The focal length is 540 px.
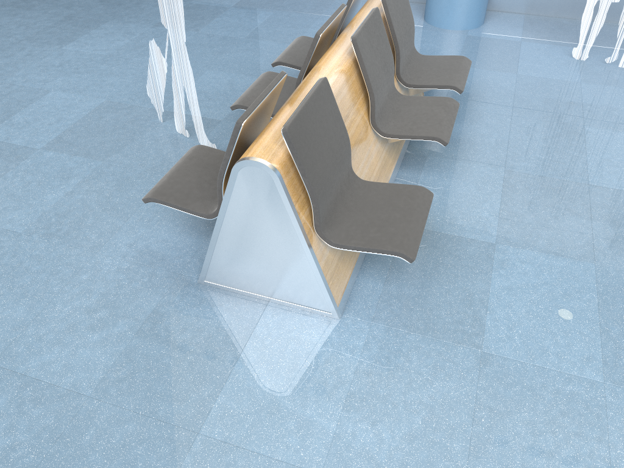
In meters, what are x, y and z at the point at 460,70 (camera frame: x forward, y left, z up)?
(3.55, -0.97, 1.07)

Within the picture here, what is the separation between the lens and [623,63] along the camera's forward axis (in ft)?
14.8

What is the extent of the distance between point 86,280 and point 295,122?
4.52ft

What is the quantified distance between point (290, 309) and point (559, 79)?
10.6ft

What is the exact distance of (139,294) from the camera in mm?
2605

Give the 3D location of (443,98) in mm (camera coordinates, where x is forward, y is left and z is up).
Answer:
(3254, -791, 816)

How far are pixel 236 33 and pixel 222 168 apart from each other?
11.0 ft

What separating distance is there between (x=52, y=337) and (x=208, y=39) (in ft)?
11.5

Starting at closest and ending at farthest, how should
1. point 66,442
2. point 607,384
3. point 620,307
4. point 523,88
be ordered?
point 66,442 < point 607,384 < point 620,307 < point 523,88

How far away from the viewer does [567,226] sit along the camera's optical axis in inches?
117

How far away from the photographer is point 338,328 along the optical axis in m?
2.44

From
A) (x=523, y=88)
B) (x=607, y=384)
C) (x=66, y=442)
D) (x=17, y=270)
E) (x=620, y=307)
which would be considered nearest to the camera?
(x=66, y=442)

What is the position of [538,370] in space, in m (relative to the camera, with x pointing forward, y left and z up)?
(2.27, -0.95, -0.57)

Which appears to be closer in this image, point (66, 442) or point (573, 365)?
point (66, 442)

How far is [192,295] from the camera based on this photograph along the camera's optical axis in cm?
260

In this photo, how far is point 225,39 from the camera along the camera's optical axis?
5.05m

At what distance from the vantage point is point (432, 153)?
3.54m

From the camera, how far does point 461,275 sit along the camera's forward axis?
270 centimetres

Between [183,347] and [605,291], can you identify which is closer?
[183,347]

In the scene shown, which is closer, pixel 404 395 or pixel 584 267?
pixel 404 395

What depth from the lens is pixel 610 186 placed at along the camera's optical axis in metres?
3.26

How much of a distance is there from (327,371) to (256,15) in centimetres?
435

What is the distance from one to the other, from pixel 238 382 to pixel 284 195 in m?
0.80
